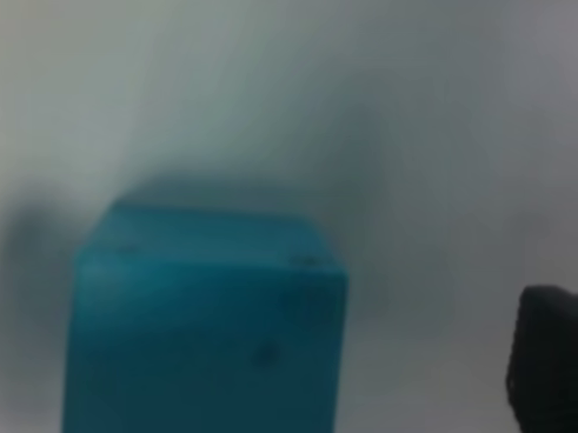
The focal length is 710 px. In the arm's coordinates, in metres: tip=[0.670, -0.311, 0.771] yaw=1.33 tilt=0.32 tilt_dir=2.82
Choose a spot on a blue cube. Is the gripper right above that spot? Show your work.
Blue cube: at (207, 328)
Going straight down, the gripper lands at: (226, 336)
Gap right in the image ≈ -0.003 m
Gap up in the image ≈ 0.004 m
Image right, in the arm's axes = (cos(yaw), sin(yaw)) = (cos(1.33), sin(1.33)) = (0.238, 0.971)
Image up, in the arm's axes = (-sin(yaw), cos(yaw)) = (-0.971, 0.238)
Move = gap right × image right + gap up × image up = -0.003 × (0.238, 0.971) + 0.004 × (-0.971, 0.238) = (-0.005, -0.002) m
Target = tip + move = (0.670, -0.311) + (-0.005, -0.002) = (0.665, -0.313) m
Distance to move = √((-0.005)² + (-0.002)²) = 0.005 m
Lined up (within 0.02 m)? 0.005 < 0.02, so yes
